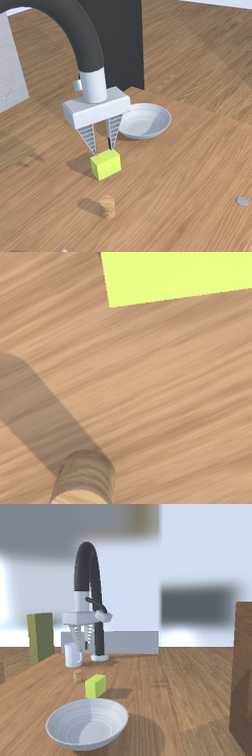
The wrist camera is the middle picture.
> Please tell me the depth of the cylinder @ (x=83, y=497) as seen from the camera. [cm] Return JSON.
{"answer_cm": 22.4}
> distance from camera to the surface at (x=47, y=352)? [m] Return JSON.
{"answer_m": 0.241}
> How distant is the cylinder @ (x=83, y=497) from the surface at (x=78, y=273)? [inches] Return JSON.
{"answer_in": 4.0}
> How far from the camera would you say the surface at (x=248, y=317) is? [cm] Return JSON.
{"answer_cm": 23.2}
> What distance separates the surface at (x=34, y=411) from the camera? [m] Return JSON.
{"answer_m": 0.252}
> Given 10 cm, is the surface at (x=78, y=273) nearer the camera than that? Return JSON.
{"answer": false}
